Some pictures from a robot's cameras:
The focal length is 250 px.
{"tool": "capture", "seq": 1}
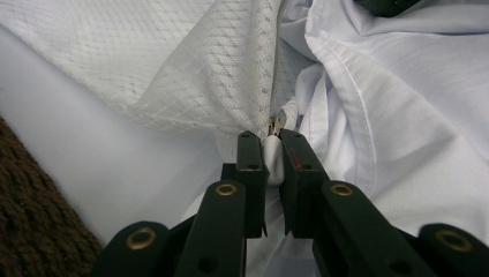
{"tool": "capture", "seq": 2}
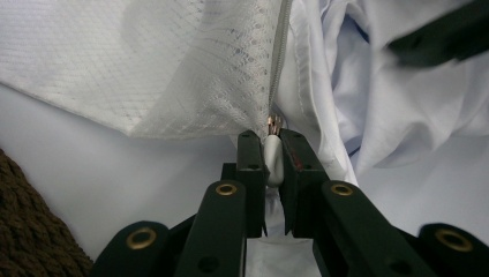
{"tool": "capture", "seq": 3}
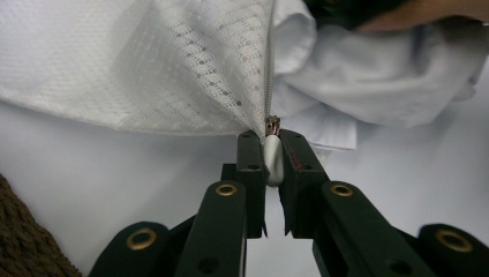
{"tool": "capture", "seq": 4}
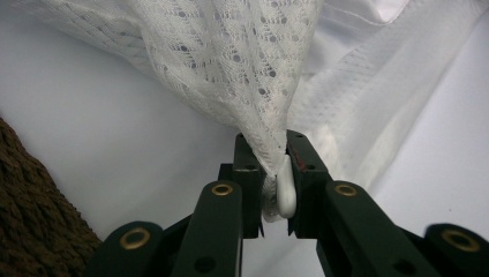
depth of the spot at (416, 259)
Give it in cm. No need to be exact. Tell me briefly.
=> Estimated at 5cm.
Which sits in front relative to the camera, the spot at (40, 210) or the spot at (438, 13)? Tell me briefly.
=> The spot at (40, 210), I think.
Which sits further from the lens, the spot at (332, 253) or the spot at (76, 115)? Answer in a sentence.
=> I think the spot at (76, 115).
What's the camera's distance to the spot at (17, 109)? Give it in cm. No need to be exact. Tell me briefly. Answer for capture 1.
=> Roughly 18cm.
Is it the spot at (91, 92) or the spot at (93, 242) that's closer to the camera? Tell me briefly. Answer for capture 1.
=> the spot at (93, 242)
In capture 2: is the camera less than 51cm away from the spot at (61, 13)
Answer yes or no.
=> yes
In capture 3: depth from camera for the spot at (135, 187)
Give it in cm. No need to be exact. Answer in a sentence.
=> It's 17cm away.
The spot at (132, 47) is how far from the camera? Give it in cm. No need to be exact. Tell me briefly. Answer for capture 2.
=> Looks like 20cm.
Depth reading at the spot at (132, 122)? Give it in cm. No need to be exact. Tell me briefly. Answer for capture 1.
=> Maybe 17cm.
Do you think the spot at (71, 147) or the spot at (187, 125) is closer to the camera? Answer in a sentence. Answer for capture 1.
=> The spot at (187, 125) is nearer the lens.
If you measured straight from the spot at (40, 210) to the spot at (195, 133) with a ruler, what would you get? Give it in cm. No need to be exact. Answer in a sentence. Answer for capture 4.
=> That's roughly 8cm.
